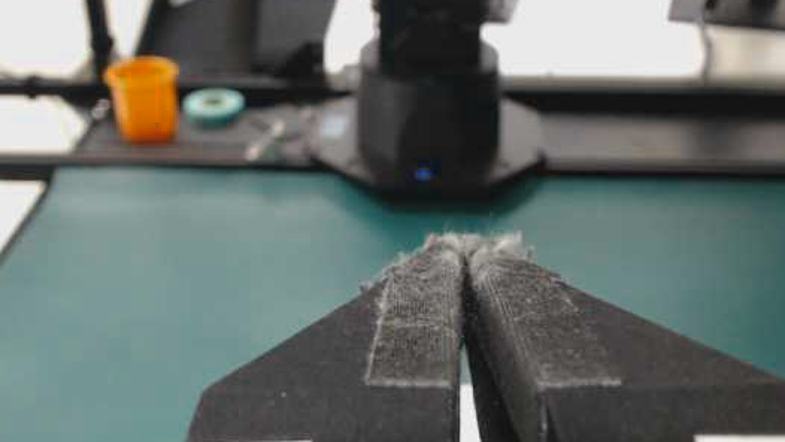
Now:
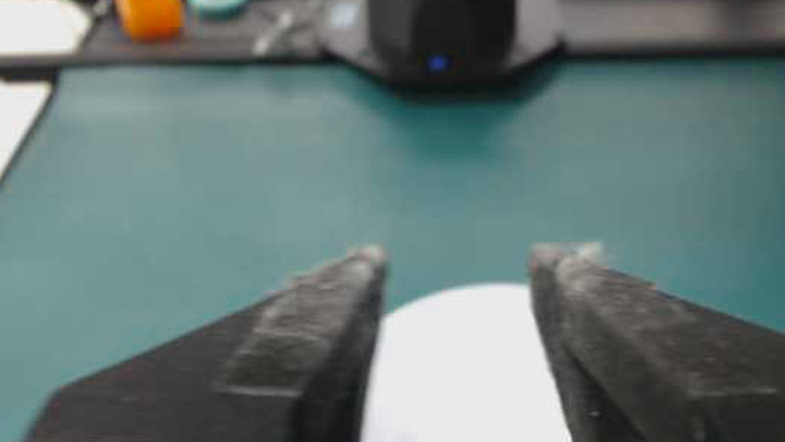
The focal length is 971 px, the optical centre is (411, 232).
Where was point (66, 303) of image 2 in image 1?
[48, 394]
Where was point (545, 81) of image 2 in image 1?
[526, 195]
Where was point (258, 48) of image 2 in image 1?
[250, 154]
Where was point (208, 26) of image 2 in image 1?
[202, 132]
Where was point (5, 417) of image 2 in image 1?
out of view
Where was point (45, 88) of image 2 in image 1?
[38, 187]
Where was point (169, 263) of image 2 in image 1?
[153, 358]
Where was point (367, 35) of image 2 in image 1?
[356, 145]
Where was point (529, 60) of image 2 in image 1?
[511, 174]
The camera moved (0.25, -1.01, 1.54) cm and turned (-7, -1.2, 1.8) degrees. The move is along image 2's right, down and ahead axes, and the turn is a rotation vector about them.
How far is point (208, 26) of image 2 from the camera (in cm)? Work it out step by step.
Match in image 1: (202, 132)
Lens distortion: small
With the camera's turn undone = (202, 132) rotated by (7, 1.2, -1.8) degrees = (214, 17)
Shift in y = 17 - 26 = -9 px, too small to triangulate
Depth ≈ 87.5 cm
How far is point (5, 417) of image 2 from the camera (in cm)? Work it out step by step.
Match in image 1: out of view, so can't triangulate
Depth ≈ 50.4 cm
